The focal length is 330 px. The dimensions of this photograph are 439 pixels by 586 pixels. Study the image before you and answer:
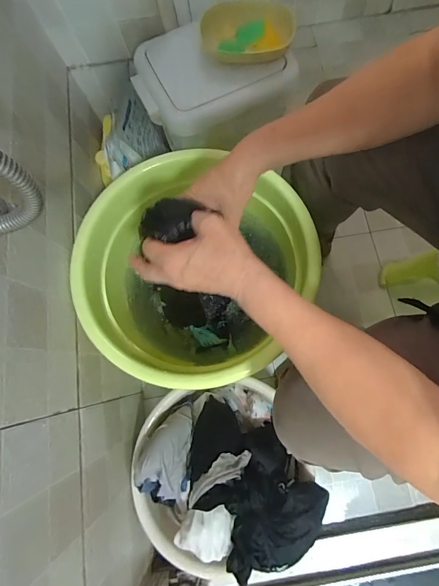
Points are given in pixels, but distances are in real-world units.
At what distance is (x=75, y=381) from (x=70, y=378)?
1.0 cm

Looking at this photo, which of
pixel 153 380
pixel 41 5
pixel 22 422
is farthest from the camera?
pixel 41 5

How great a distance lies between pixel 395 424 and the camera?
0.239m

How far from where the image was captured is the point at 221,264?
302mm

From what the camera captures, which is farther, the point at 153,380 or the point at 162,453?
the point at 162,453

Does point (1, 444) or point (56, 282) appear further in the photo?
point (56, 282)

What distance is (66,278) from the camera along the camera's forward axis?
50.2 centimetres

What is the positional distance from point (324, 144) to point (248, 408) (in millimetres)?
498

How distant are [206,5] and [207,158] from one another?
25.36 inches

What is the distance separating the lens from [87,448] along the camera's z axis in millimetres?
499

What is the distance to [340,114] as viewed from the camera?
1.090 feet

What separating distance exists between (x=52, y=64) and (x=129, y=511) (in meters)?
0.793

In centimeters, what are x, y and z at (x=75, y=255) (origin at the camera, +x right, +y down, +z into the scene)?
(-20.9, -5.8, 50.2)

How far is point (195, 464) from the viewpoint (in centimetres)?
59.3

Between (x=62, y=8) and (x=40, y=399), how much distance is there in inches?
23.14

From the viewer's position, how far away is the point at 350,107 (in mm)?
327

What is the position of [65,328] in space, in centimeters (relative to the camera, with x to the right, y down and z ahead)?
(-21.1, 4.7, 48.1)

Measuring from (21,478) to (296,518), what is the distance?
0.386 meters

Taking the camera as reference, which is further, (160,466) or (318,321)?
(160,466)

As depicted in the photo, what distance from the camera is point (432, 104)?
1.031 feet

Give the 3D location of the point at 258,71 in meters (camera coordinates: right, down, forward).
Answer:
(0.066, -0.365, 0.522)

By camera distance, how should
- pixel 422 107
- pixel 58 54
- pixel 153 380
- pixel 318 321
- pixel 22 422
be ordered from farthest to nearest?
pixel 58 54 → pixel 153 380 → pixel 22 422 → pixel 422 107 → pixel 318 321

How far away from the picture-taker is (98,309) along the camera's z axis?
49.9cm
